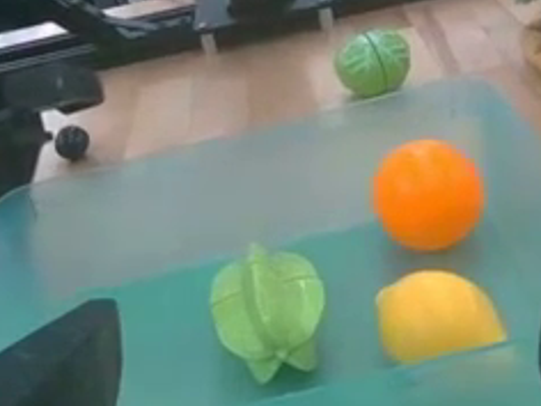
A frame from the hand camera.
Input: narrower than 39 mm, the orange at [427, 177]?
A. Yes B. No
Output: B
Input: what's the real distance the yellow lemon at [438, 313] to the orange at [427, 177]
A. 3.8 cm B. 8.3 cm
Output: B
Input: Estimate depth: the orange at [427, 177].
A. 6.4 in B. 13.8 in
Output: B
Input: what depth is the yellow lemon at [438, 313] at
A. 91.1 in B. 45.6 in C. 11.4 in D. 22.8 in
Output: C
